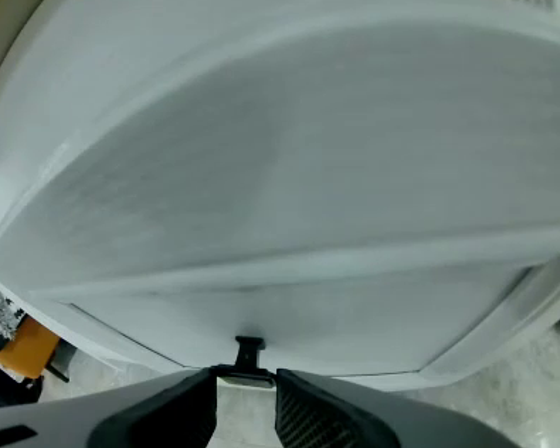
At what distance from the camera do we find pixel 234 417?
1.424 ft

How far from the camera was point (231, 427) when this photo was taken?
41.0 centimetres

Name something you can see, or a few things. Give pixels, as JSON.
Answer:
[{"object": "small black handle", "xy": [248, 353]}]

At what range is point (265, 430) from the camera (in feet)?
1.306

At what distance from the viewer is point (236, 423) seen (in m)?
0.420

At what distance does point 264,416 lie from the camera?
1.412 ft
